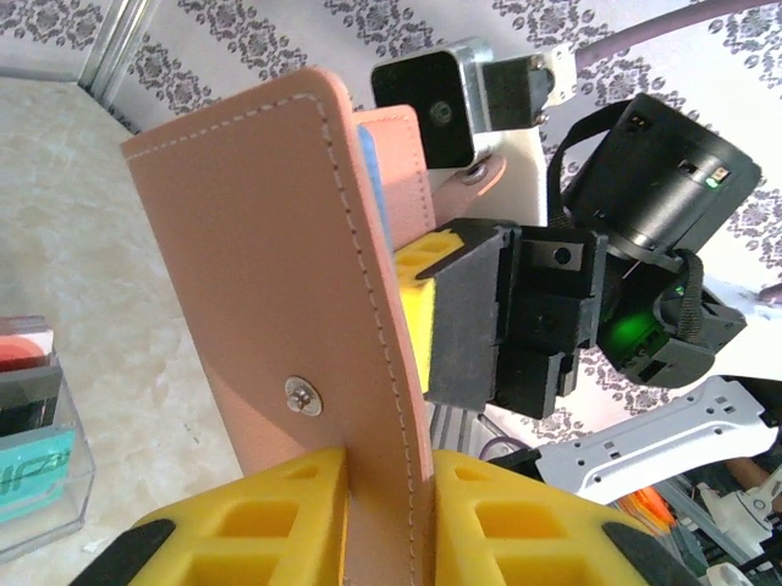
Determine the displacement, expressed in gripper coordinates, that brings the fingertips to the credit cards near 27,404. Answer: 22 cm left, 11 cm down, 16 cm forward
